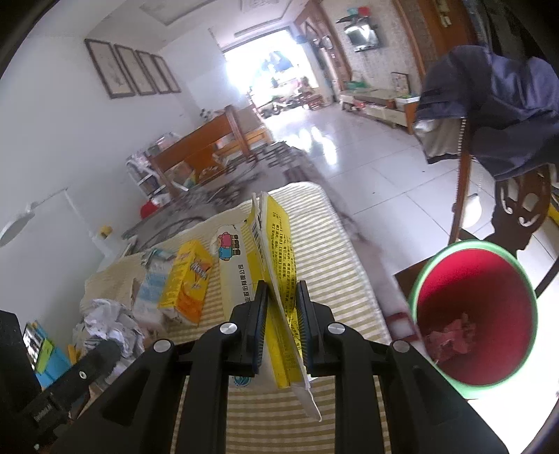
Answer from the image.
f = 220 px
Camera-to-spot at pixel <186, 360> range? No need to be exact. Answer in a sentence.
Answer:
The spot at pixel <186, 360> appears at a camera distance of 6 cm.
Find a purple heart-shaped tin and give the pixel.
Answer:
No purple heart-shaped tin in view, so I can't say.
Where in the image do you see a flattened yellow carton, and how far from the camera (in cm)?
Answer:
<276, 279>, 11 cm
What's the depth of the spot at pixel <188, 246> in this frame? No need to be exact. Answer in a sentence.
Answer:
From the lens, the spot at pixel <188, 246> is about 33 cm away.
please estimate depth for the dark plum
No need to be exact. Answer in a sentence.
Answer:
This photo doesn't show any dark plum.
